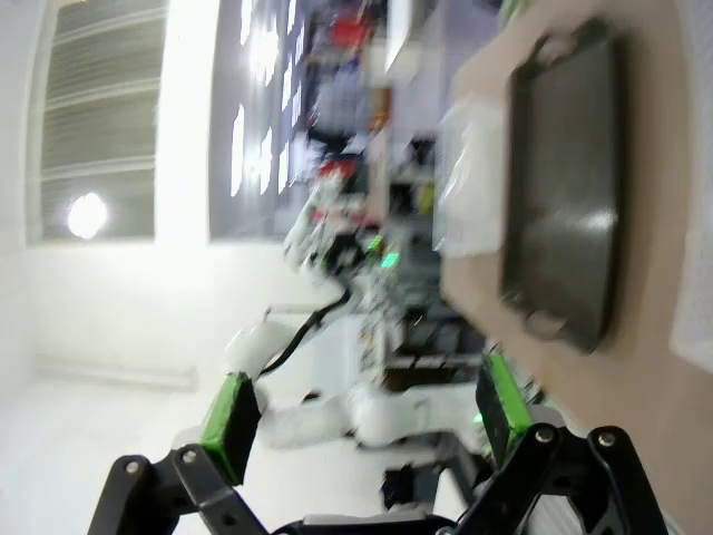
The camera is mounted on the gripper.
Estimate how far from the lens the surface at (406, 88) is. Estimated at 594.8 cm.
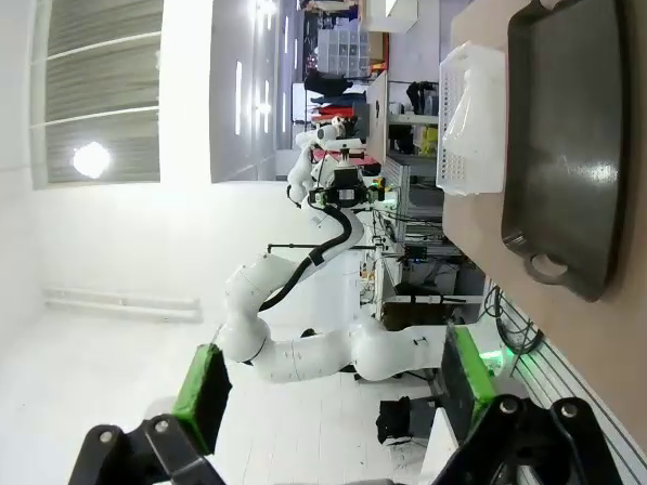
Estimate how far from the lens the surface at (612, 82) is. Estimated at 32.8 cm.
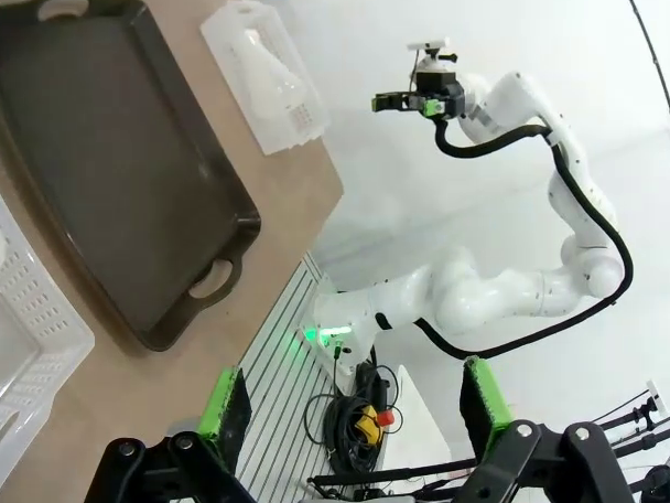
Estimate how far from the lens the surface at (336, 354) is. Estimated at 93.9 cm.
